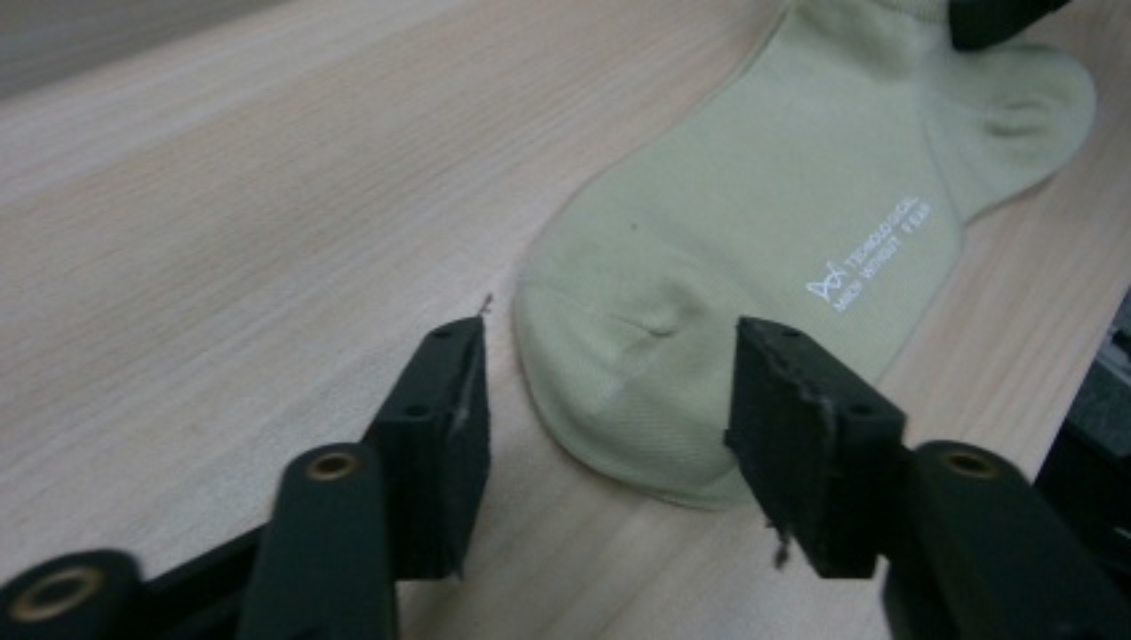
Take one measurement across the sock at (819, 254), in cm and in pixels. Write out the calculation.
True size ≈ 8.1 cm
Edges: (689, 118), (903, 341)
Apparent size = sqrt((903 - 689)^2 + (341 - 118)^2) = 309 px
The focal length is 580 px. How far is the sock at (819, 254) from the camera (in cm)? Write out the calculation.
Distance = focal length * true size / apparent size = 580 * 8.1 / 309 = 15.2 cm
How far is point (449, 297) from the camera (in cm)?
12.4
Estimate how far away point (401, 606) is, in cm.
9.7
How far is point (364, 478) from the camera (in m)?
0.063
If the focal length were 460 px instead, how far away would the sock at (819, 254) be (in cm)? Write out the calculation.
Distance = focal length * true size / apparent size = 460 * 8.1 / 309 = 12.1 cm
